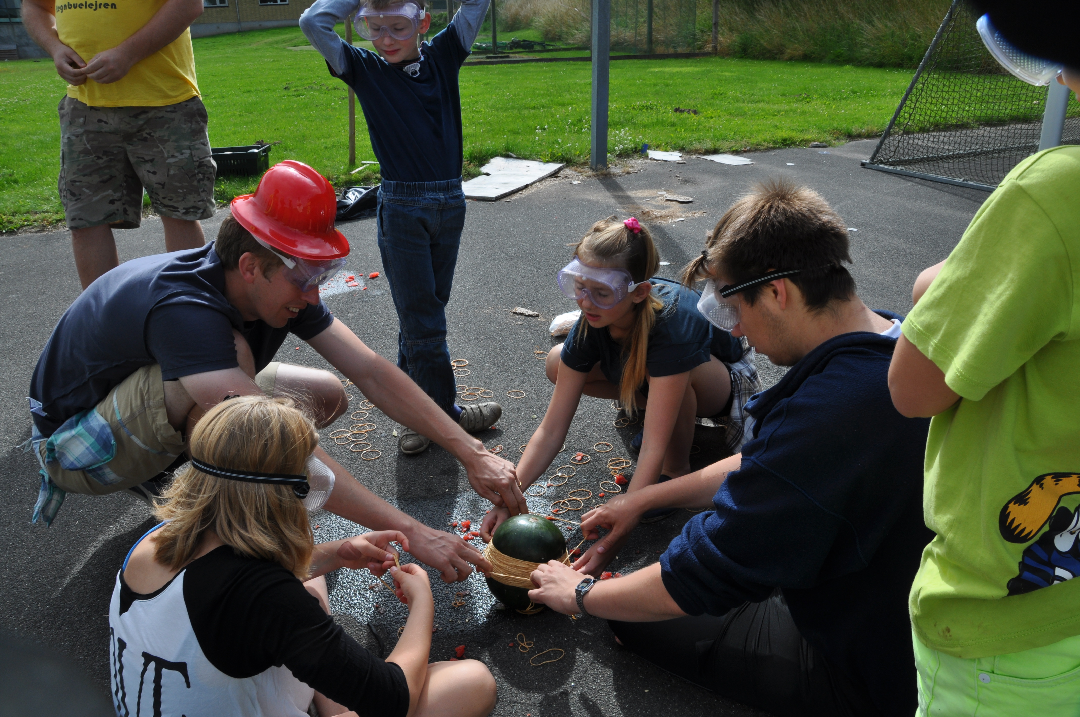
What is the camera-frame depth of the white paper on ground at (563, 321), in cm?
536.3
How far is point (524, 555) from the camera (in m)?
2.934
